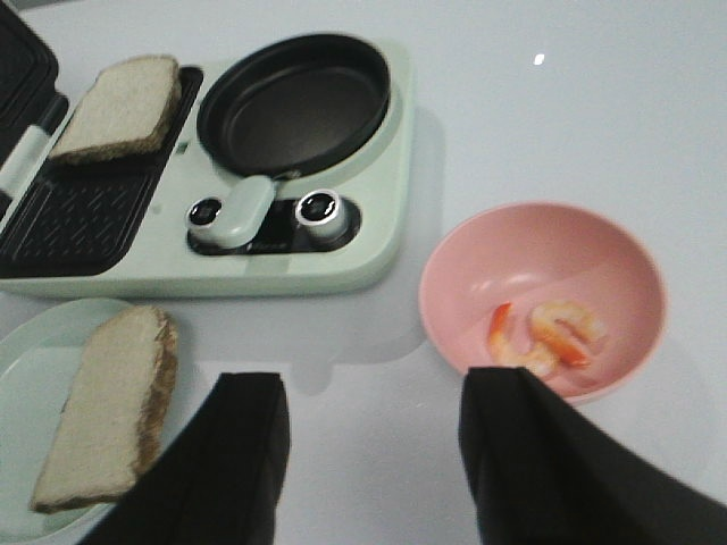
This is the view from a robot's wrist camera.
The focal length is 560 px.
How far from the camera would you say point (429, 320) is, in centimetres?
32.5 cm
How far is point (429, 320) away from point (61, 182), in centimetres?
36.9 cm
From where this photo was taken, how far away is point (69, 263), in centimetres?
43.4 cm
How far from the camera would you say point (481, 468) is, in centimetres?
9.5 cm
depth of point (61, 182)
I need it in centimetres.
50.2 cm
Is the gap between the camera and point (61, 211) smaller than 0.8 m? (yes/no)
yes
